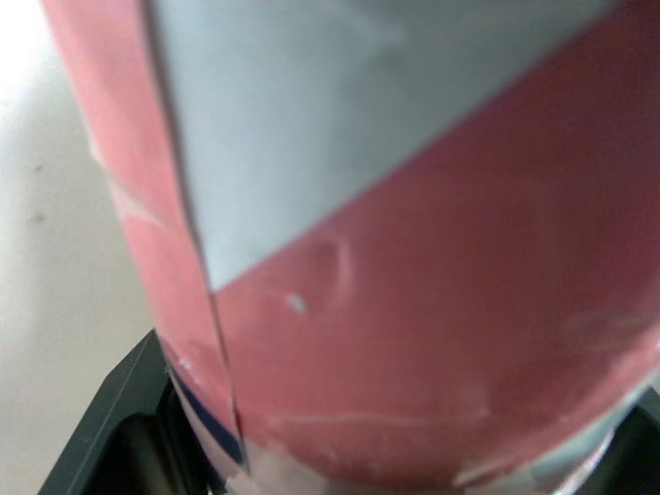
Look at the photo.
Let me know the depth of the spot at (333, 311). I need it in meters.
0.060 m.

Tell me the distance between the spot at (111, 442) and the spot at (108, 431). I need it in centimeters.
0.2 cm.

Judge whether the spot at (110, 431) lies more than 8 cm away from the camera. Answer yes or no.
No.

